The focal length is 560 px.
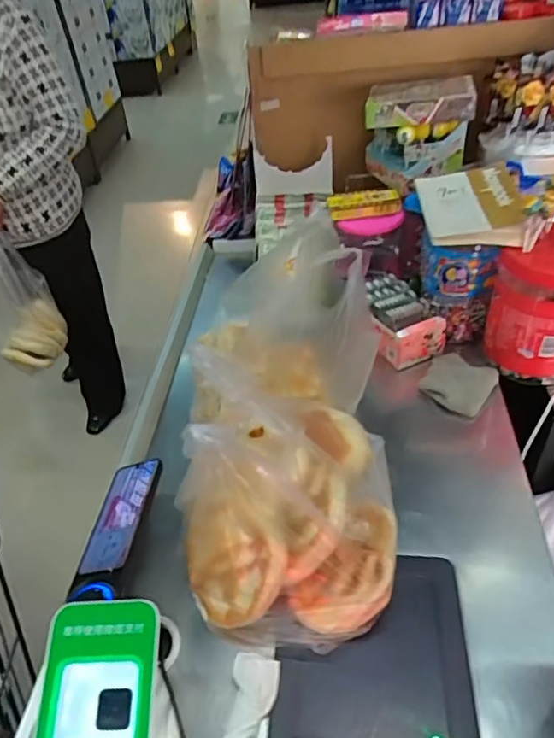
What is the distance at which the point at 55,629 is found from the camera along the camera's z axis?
0.527 meters

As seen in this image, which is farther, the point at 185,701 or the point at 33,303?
the point at 33,303

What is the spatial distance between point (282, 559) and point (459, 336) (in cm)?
54.5

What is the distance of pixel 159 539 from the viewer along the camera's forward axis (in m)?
0.711

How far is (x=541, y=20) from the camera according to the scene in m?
0.926

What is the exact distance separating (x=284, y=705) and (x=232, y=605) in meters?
0.108

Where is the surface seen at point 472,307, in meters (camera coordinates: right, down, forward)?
(0.323, -0.101, 0.935)

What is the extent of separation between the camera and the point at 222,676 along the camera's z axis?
57.2cm

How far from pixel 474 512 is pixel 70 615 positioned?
0.485 m

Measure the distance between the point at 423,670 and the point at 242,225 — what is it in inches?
37.07

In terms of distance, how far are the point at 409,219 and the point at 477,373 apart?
28.7cm

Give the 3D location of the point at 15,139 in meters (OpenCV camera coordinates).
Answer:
(-0.639, -0.561, 1.346)

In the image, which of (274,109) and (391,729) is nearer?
(391,729)

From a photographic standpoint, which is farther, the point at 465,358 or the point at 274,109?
the point at 274,109

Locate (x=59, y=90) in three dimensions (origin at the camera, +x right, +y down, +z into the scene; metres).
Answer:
(-0.518, -0.662, 1.316)

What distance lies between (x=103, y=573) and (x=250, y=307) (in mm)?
444

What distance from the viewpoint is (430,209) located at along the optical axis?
87.5cm

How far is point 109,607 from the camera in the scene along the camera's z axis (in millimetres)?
529

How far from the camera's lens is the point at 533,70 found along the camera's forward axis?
0.889 m

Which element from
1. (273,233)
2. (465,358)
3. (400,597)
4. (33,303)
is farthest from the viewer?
(33,303)

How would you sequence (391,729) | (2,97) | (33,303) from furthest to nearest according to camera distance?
(33,303) > (2,97) > (391,729)

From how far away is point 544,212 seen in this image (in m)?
0.730

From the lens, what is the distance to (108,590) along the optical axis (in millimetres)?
593
